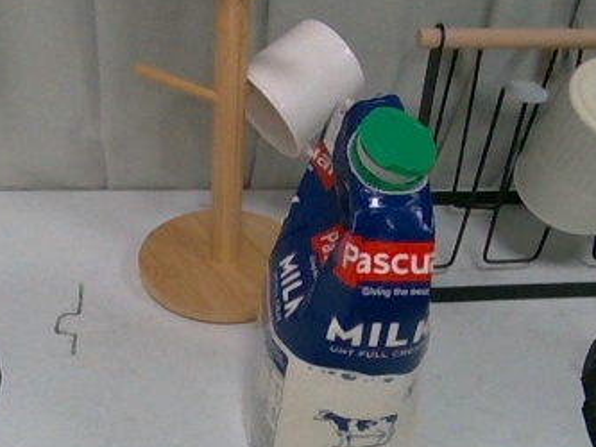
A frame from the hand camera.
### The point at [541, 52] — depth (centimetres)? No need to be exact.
The point at [541, 52] sits about 55 centimetres away.

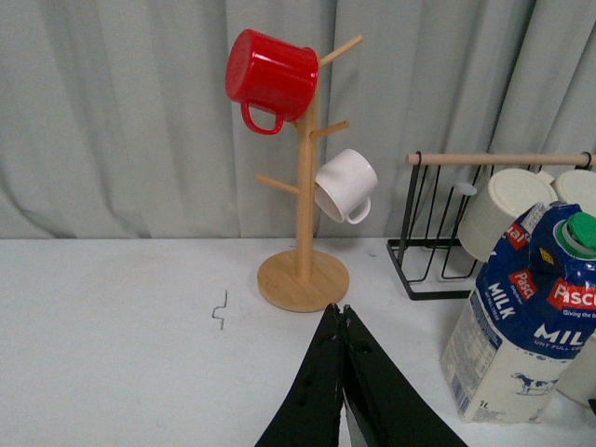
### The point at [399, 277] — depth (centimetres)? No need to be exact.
The point at [399, 277] sits about 53 centimetres away.

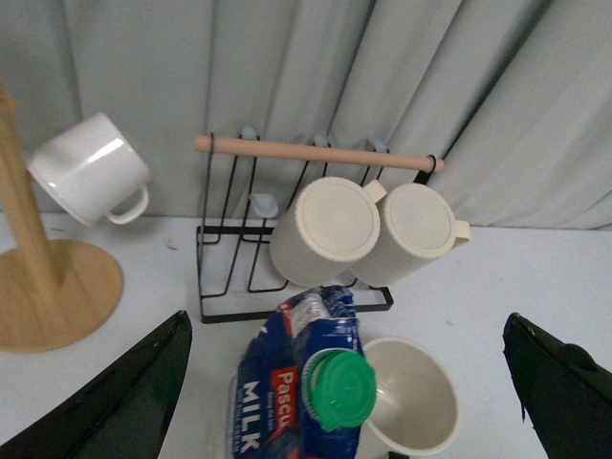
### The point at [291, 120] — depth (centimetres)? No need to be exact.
The point at [291, 120] sits about 38 centimetres away.

